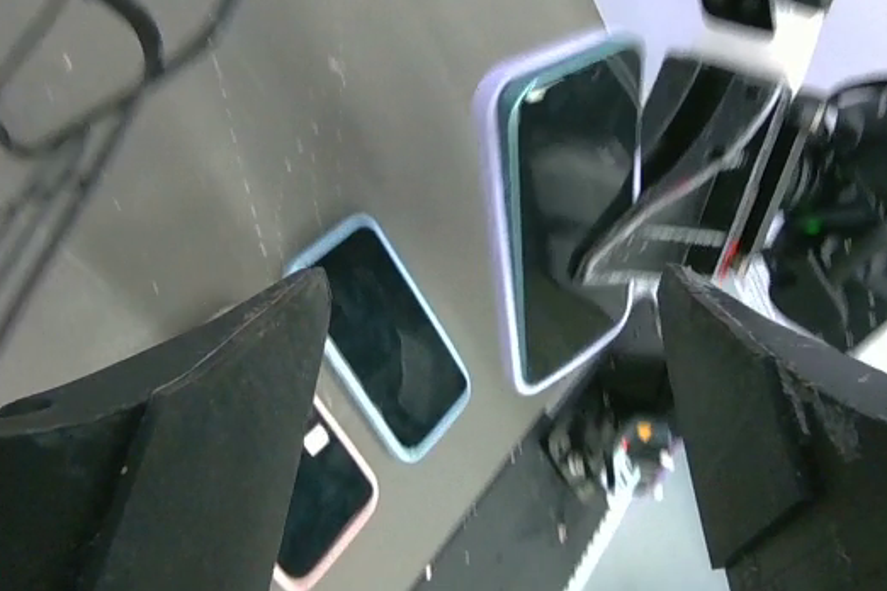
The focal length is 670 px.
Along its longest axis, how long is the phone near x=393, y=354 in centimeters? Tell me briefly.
Probably 15.7 cm.
